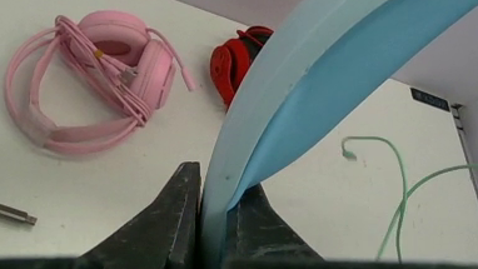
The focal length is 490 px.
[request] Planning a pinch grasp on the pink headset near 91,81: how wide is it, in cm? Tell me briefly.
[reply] Just about 21.6 cm.
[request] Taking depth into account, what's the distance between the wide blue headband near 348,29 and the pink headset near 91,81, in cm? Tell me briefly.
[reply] Looks like 60.1 cm.
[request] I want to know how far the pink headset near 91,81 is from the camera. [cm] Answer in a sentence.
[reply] The pink headset near 91,81 sits about 65.8 cm away.
